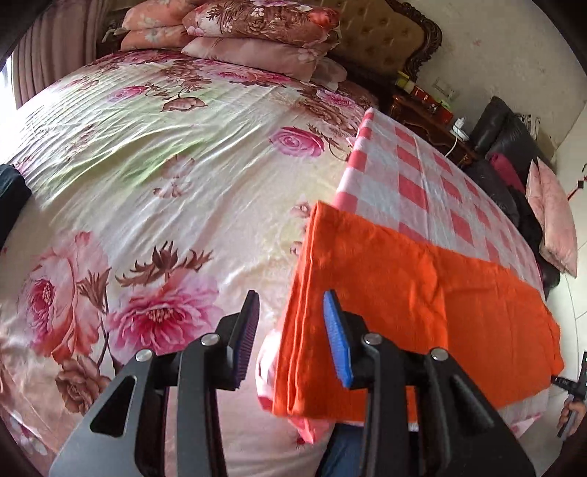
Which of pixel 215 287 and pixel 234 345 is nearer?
pixel 234 345

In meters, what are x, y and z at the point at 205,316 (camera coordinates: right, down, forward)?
(-0.109, 0.094, 0.258)

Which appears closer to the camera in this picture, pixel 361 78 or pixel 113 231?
pixel 113 231

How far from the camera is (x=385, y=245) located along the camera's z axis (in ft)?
0.680

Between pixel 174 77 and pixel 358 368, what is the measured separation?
0.948 metres

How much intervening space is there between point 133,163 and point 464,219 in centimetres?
63.2

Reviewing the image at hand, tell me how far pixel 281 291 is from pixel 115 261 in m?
0.247

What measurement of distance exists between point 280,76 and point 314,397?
3.463ft

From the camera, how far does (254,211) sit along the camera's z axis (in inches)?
14.36

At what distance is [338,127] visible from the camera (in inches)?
24.83

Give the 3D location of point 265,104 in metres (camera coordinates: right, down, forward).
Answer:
(-0.079, -0.407, 0.580)

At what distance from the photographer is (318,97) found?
2.440 feet

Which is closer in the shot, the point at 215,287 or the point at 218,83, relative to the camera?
the point at 215,287

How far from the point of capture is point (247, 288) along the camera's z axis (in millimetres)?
296

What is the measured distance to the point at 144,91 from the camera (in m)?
0.489

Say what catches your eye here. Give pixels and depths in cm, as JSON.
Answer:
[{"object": "floral bedspread", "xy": [146, 176], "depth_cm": 33.1}, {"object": "pink-and-white checked cloth", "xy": [414, 183], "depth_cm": 31.9}]

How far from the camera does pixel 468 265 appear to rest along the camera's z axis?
0.783 feet

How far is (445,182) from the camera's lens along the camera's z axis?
37.6 cm
